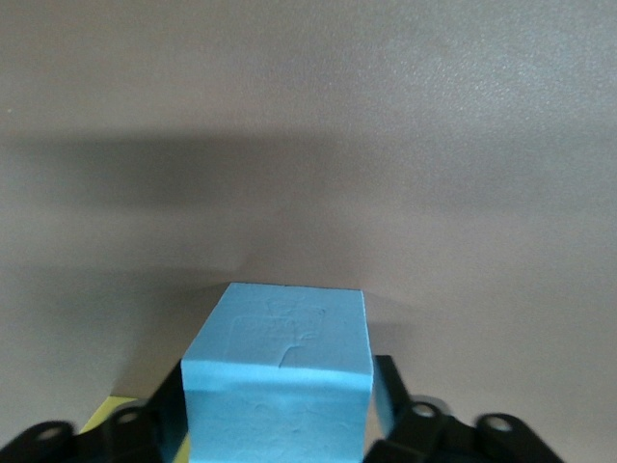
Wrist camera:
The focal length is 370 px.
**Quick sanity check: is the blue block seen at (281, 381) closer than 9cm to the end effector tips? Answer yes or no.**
yes

